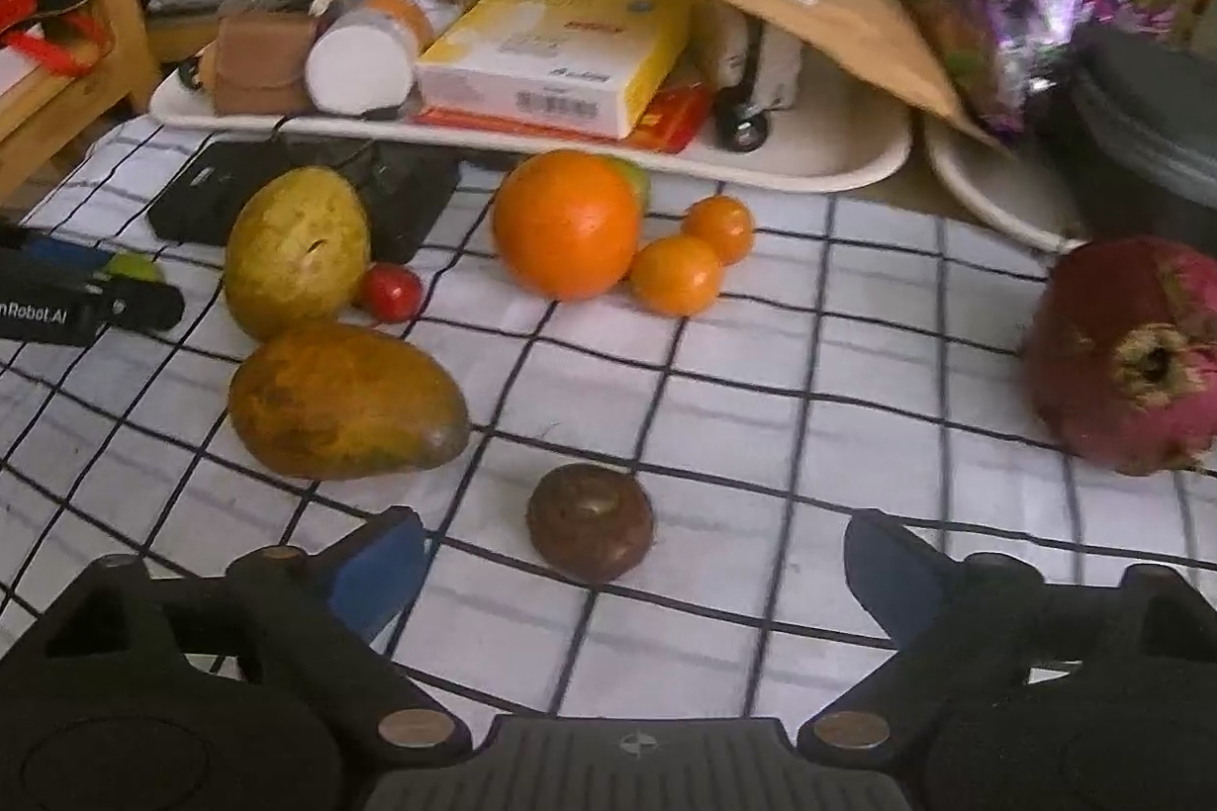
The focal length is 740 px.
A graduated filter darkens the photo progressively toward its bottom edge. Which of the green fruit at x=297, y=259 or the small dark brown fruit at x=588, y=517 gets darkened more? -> The small dark brown fruit
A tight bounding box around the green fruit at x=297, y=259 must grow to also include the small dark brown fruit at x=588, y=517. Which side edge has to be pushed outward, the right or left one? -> Right
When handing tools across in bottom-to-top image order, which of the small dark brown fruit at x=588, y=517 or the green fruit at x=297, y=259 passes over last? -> The green fruit
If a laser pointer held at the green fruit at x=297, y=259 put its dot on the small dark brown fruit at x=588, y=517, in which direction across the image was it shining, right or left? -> Right
